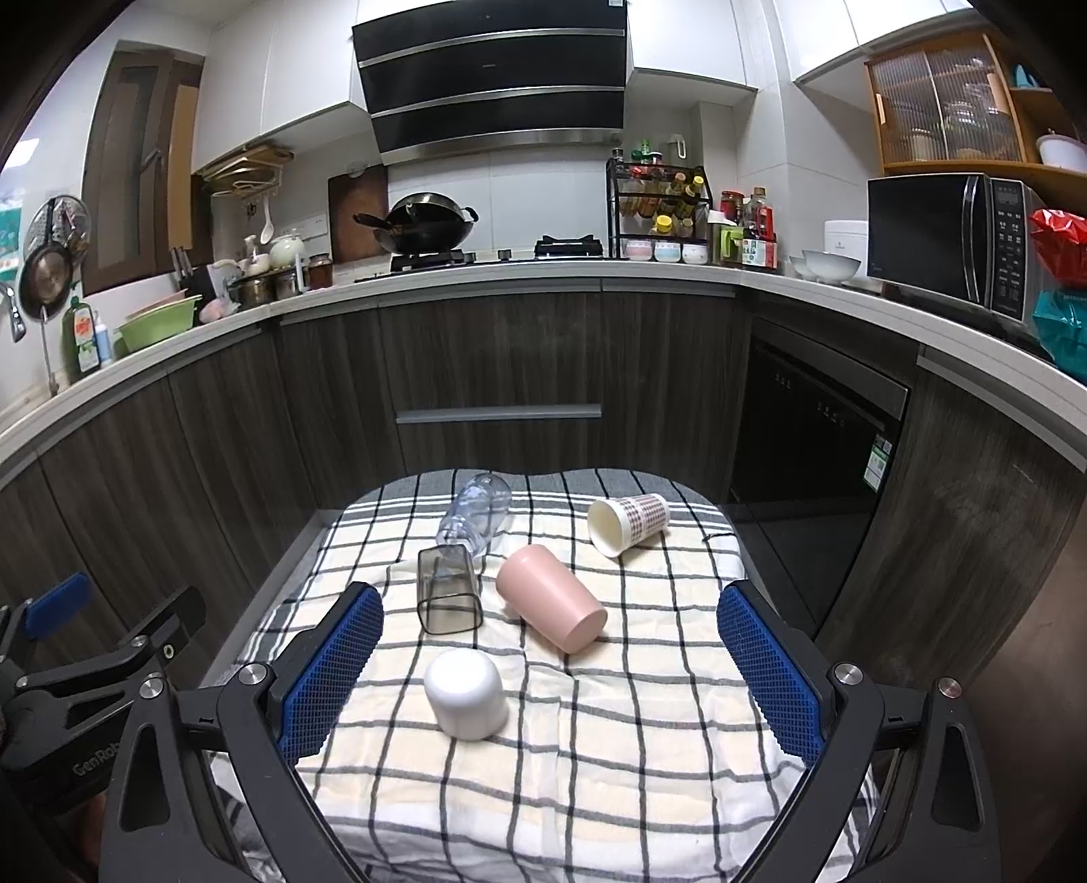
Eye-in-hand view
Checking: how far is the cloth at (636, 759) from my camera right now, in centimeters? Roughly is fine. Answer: 28 centimeters
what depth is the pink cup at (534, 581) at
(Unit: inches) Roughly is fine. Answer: 16 inches
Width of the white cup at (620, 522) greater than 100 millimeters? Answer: Nope
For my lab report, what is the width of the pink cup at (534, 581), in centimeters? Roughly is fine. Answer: 7 centimeters
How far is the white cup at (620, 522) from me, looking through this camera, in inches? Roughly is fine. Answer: 19 inches
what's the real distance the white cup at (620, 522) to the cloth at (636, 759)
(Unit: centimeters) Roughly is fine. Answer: 27 centimeters
